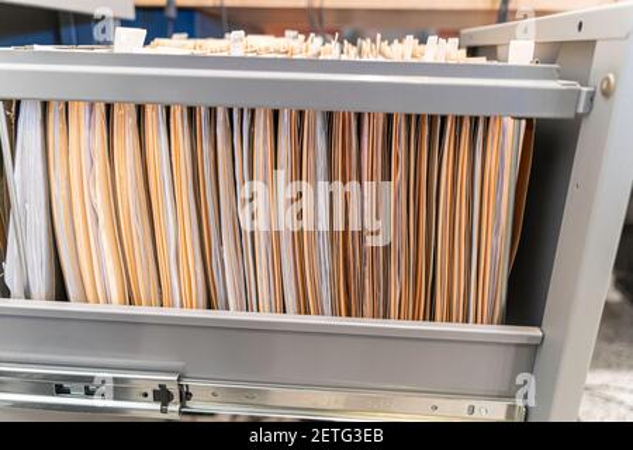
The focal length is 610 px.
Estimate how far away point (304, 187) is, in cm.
51.6
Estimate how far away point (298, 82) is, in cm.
44.7
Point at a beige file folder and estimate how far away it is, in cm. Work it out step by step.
Location: (134, 208)
Endpoints: (121, 103), (146, 305)
Size in pixels = √((146 - 121)² + (305 - 103)²) = 204 px
Real size ≈ 17.5 cm
Distance = focal length × real size / size in pixels = 610 × 17.5 / 204 = 52.3 cm
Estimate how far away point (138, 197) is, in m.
0.52
